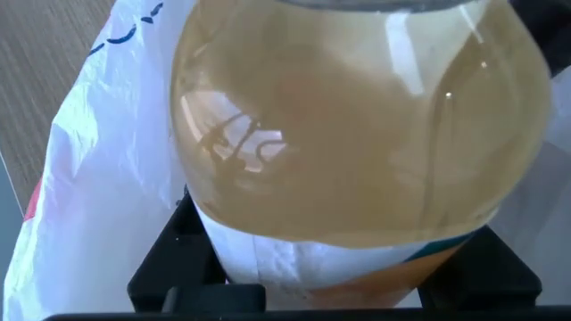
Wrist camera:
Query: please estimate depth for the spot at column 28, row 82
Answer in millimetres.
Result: About 203 millimetres
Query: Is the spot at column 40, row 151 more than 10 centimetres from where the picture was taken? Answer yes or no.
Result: Yes
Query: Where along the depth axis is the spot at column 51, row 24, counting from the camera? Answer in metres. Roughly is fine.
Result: About 0.23 metres
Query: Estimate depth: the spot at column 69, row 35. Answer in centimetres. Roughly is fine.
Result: About 23 centimetres
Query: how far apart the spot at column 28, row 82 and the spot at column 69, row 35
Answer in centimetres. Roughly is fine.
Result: About 5 centimetres
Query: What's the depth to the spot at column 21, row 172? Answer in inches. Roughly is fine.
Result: About 7 inches
